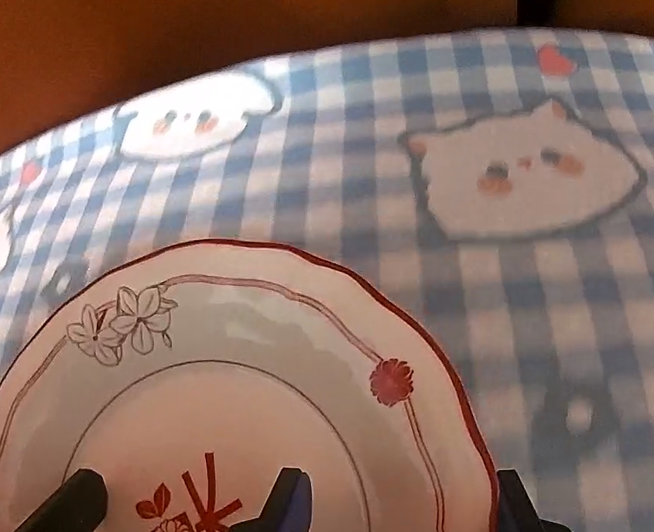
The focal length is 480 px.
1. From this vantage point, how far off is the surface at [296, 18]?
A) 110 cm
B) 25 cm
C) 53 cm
B)
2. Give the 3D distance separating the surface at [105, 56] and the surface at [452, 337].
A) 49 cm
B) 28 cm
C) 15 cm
B)
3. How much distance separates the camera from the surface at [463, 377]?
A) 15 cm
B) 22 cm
A)
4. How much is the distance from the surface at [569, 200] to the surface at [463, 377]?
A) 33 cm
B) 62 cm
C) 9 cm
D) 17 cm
C)
